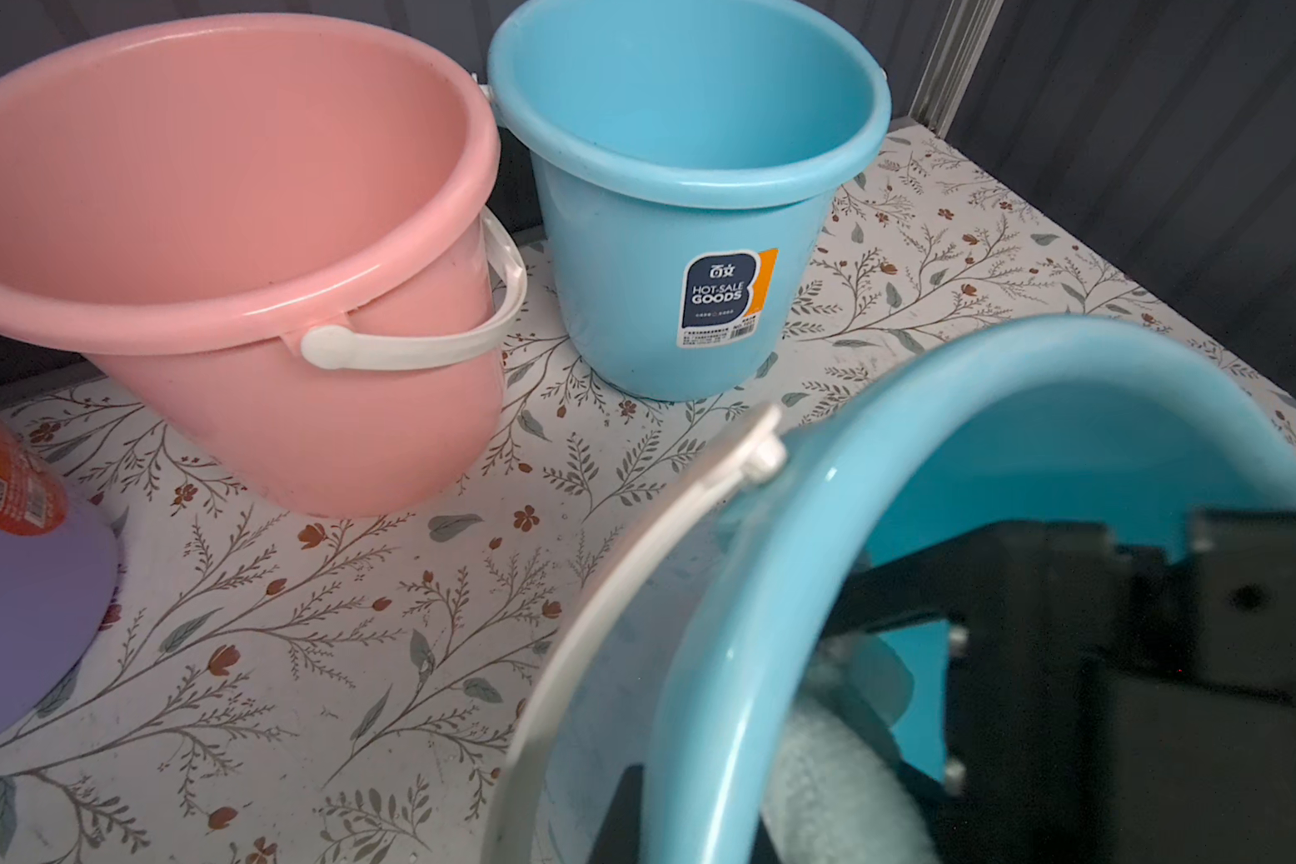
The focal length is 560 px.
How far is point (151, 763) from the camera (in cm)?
27.3
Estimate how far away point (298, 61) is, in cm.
28.4
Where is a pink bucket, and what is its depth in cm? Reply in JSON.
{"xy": [198, 203], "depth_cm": 30.1}
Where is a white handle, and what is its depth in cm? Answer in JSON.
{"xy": [331, 346], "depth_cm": 20.0}
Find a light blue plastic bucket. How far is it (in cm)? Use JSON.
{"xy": [692, 103], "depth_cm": 38.8}
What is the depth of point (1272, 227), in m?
0.489
